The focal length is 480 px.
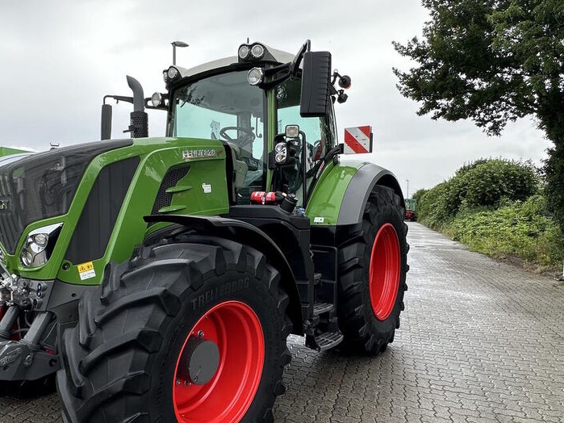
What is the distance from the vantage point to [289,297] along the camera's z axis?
2.77m

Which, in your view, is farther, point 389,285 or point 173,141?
point 389,285

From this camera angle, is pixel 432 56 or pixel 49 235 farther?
pixel 432 56

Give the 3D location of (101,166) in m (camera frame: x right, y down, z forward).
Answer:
(-0.89, -0.22, 2.25)

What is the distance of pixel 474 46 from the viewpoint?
41.5ft

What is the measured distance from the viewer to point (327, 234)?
12.8 ft

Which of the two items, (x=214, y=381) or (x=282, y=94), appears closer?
(x=214, y=381)

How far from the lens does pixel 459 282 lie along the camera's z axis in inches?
366

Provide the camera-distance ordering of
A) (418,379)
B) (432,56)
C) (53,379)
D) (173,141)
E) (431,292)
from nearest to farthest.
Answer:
(173,141) → (53,379) → (418,379) → (431,292) → (432,56)

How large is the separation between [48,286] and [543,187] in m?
13.7

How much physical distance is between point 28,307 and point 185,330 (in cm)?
89

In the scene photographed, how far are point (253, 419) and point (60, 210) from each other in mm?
1409

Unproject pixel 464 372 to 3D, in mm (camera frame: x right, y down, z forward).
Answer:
(1510, 1365, 4139)

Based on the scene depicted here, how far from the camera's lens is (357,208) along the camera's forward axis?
3801mm

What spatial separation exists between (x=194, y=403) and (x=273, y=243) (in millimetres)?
927

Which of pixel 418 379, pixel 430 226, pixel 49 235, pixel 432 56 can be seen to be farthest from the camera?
pixel 430 226

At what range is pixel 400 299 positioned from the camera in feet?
16.0

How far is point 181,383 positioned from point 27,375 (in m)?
0.71

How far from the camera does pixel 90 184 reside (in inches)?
87.1

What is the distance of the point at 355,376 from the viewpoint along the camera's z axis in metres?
3.88

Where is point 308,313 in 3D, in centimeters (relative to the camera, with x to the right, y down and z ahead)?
(16, 65, 302)

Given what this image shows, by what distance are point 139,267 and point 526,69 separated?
10870 mm

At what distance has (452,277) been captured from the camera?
9912 mm
